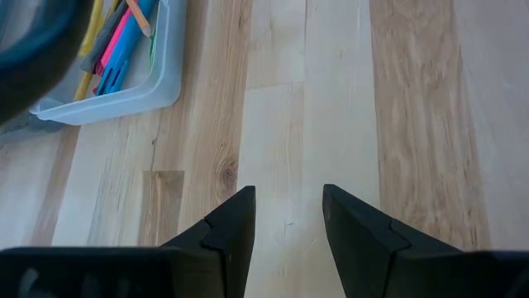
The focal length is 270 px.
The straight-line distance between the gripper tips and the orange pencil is 21.4 cm.
